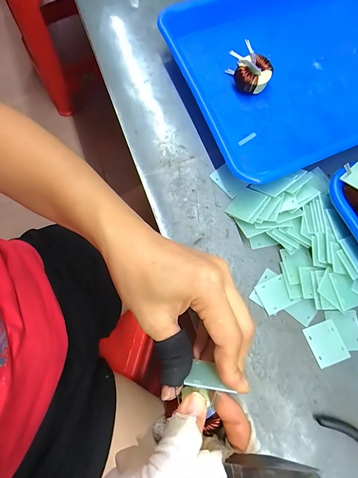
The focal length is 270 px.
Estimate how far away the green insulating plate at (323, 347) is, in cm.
24.6
